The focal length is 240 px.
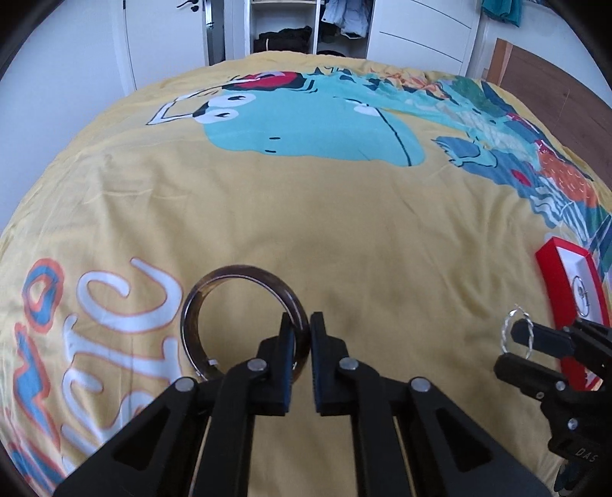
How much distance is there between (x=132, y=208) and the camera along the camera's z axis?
0.183 metres

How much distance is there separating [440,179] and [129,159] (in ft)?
1.334

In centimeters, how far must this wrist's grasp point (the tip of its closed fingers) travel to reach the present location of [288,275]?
4.2

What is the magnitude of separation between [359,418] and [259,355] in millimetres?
48

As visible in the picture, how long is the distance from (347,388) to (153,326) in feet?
0.433

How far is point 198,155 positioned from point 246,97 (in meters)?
0.221

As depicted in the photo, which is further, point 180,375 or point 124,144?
point 124,144

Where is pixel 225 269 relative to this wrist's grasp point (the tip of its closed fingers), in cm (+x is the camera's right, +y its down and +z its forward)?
(-3.9, -2.9, -1.5)

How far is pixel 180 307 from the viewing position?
143mm

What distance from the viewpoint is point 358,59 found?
717 mm

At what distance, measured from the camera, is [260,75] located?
452mm

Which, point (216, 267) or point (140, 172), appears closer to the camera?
point (216, 267)

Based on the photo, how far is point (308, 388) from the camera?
0.407ft

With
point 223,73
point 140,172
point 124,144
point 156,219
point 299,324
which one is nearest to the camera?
point 299,324

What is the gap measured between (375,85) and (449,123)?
22.8 cm

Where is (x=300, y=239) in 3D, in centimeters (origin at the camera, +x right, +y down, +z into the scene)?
(-0.2, -1.4, 18.0)

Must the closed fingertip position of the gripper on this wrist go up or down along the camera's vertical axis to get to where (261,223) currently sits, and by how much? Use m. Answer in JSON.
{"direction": "up", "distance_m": 0.063}

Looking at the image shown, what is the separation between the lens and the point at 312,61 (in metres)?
0.597

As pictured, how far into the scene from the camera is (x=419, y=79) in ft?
2.066

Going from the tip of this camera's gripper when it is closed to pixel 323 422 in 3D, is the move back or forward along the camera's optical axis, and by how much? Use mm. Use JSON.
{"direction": "back", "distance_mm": 18}

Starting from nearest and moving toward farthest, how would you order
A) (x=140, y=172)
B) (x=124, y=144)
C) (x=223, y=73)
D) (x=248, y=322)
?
1. (x=248, y=322)
2. (x=140, y=172)
3. (x=124, y=144)
4. (x=223, y=73)

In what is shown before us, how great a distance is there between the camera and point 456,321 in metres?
0.148

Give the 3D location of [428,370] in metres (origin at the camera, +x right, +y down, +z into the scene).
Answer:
(0.085, 0.076, 0.130)

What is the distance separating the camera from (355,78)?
0.474m

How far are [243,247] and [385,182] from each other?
0.154m

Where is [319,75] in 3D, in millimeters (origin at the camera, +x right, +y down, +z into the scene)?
(42, -460, 461)

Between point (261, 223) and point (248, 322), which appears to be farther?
point (261, 223)
